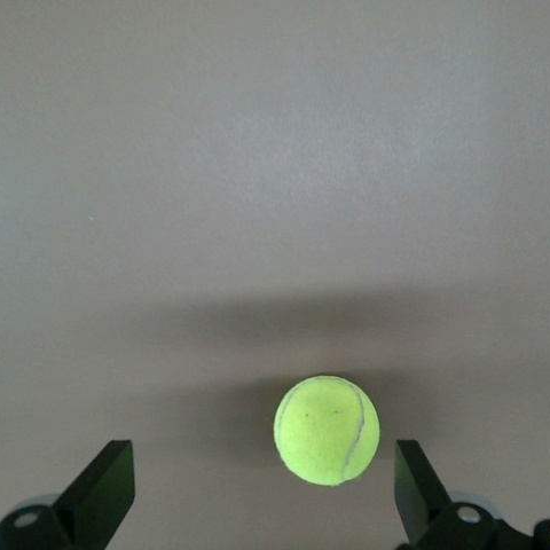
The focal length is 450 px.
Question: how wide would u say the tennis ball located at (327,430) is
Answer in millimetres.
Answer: Around 65 mm, I'd say.

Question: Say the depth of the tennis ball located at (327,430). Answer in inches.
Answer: Maybe 10.2 in.

